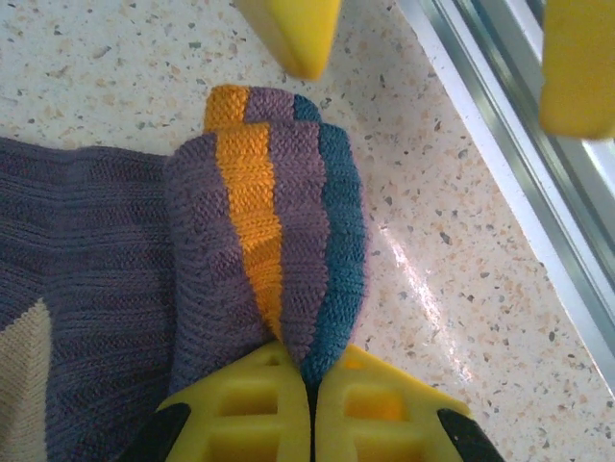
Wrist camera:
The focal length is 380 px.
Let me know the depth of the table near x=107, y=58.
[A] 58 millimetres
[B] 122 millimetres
[B] 122 millimetres
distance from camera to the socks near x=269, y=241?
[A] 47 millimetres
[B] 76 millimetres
[B] 76 millimetres
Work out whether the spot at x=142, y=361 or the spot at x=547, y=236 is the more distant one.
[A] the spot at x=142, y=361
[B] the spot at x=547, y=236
[B] the spot at x=547, y=236
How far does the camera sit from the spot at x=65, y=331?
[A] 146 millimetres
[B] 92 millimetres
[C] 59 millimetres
[B] 92 millimetres
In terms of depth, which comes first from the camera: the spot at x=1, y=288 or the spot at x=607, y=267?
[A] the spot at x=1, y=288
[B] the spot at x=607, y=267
[A] the spot at x=1, y=288
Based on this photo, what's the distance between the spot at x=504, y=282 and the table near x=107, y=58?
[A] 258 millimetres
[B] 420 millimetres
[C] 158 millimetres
[C] 158 millimetres
